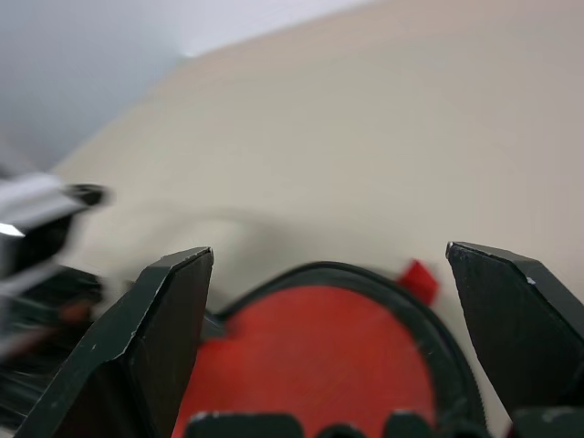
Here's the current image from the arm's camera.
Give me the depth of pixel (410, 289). roughly 7.2 inches
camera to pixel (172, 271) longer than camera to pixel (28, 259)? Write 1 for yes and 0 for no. 0
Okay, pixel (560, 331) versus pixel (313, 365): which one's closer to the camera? pixel (560, 331)
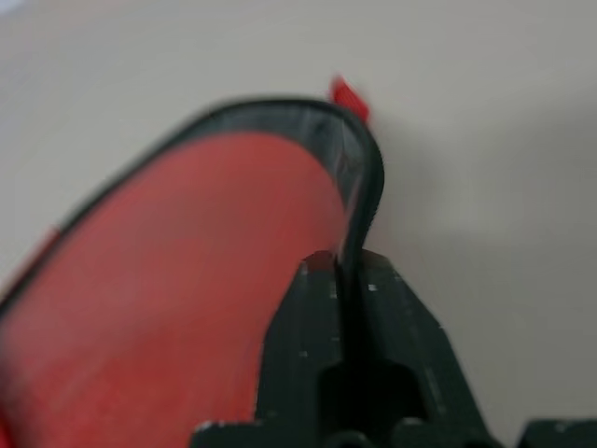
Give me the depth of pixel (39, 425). roughly 5.4 inches
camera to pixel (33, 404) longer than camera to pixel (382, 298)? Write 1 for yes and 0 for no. 1
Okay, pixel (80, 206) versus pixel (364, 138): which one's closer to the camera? pixel (364, 138)
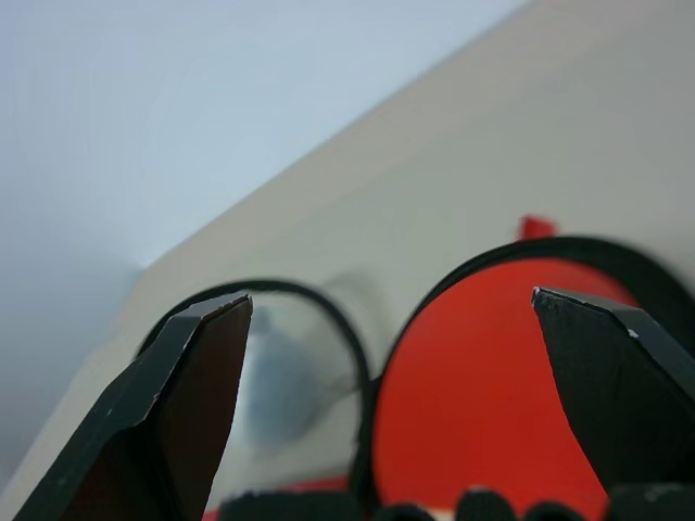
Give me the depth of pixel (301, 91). roughly 22.3 inches
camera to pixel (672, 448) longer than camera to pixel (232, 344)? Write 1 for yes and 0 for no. 0
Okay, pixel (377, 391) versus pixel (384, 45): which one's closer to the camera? pixel (377, 391)
